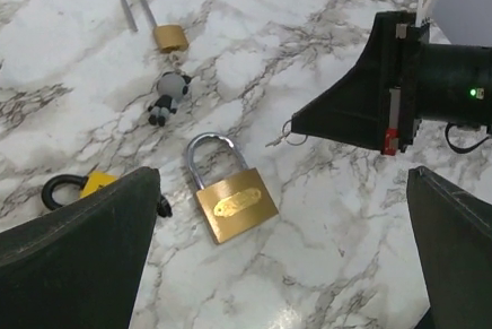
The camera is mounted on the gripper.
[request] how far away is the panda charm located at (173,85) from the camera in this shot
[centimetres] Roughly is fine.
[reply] 42 cm
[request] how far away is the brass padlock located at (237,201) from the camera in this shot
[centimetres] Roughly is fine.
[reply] 40 cm
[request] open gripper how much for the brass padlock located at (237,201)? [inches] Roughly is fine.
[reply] 2 in
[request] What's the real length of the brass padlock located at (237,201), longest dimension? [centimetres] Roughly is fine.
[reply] 10 cm
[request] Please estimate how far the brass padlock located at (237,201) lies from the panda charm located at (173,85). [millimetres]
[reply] 125 mm
